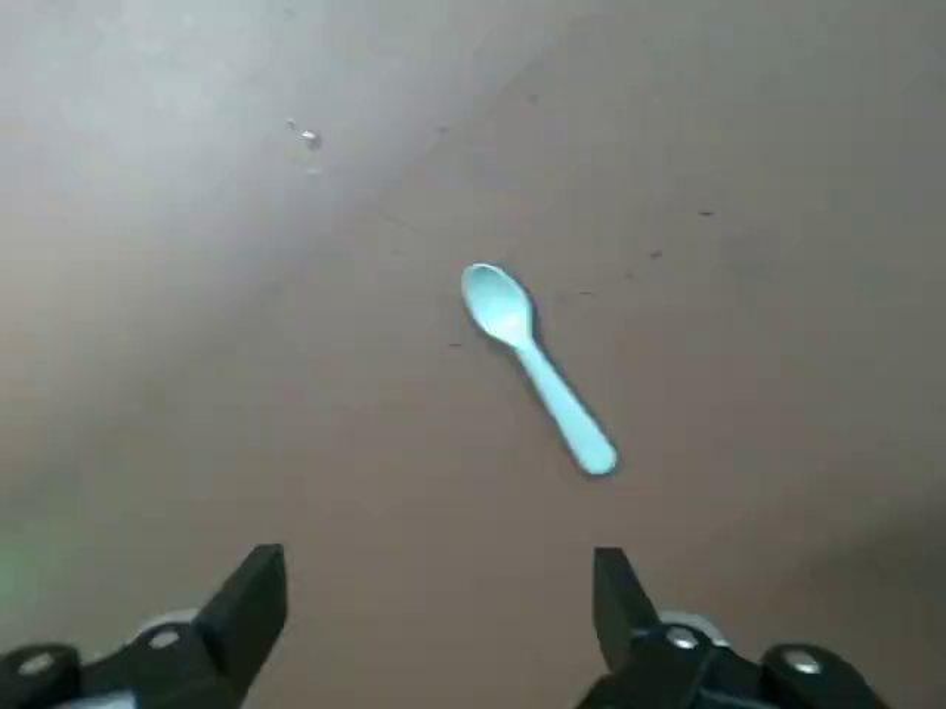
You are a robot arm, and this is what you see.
1. Need the left-right offset of the spoon wrt the fingertips. Measure in millimeters. Use a full sentence.
Measured left/right from the fingertips, the spoon sits 45 mm right.
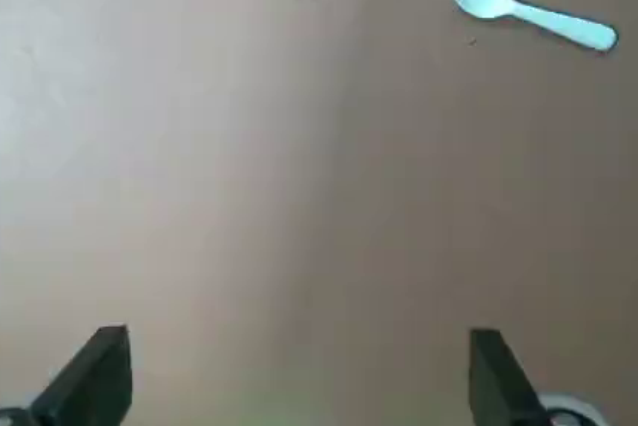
2. Need the left-right offset of the spoon wrt the fingertips. Measure in millimeters. Use a full sentence.
Measured left/right from the fingertips, the spoon sits 189 mm right.
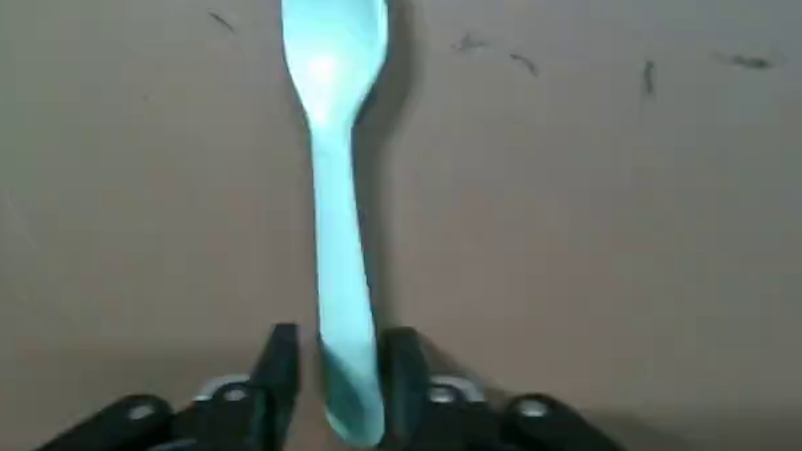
3. Need the left-right offset of the small pale-green spoon at (333, 60) wrt the fingertips. Measure in millimeters. Use a full sentence.
Measured left/right from the fingertips, the small pale-green spoon at (333, 60) sits 3 mm left.
